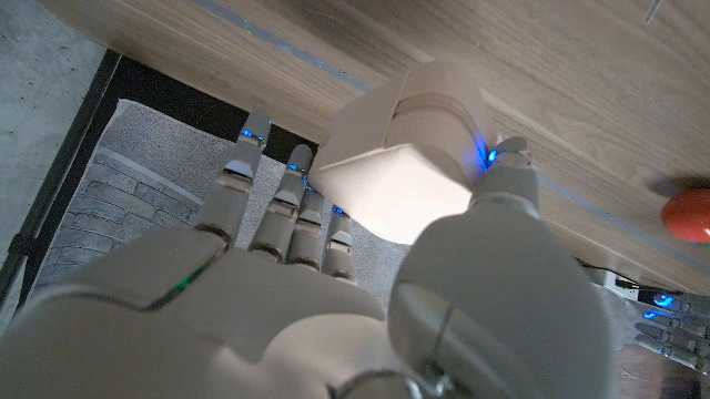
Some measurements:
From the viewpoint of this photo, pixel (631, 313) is 70.7 cm away.
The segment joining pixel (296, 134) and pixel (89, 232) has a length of 36.7 cm.
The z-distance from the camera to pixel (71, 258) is 36.7 cm.
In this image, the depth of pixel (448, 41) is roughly 20.9 cm.
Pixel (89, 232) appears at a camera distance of 37.8 cm.
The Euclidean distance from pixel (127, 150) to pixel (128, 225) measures 11.6 cm.
